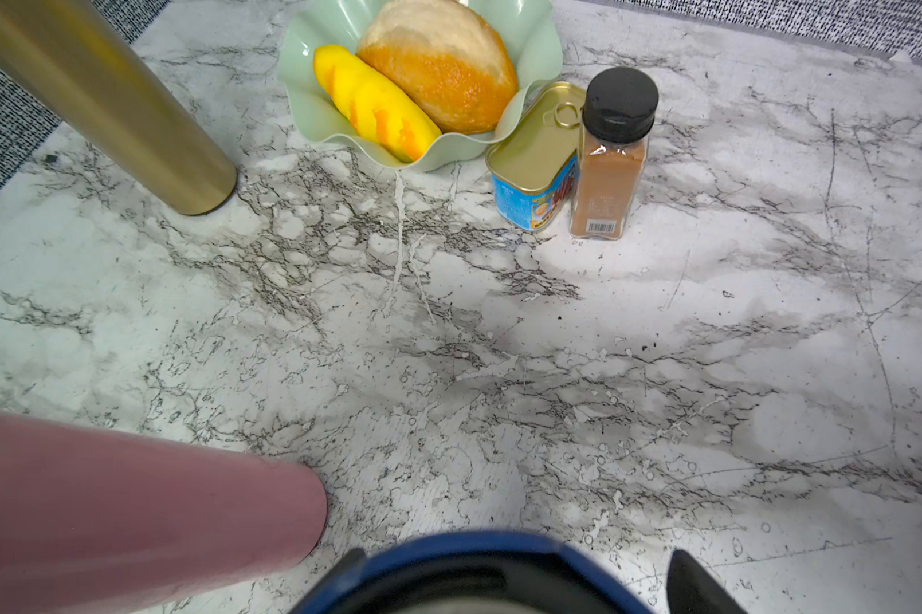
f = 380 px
Q1. The pale green scalloped plate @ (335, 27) vs the bread roll @ (431, 44), closer to tool tip?
A1. Pretty sure it's the bread roll.

Q2. how much to move the arm left or right and up or down so it lines up with the spice jar @ (622, 94)
Use cm. Round it.
A2. 6 centimeters right and 11 centimeters up to line up with the spice jar @ (622, 94).

Q3. From the fingertips, how far forward (along the gripper axis) is the spice jar @ (622, 94)? Use cm. Round it.
A3. Roughly 19 centimeters ahead of the tips.

Q4. For the tin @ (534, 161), what's the left/right correction for the gripper? Use cm. Round it.
A4. About 2 centimeters right.

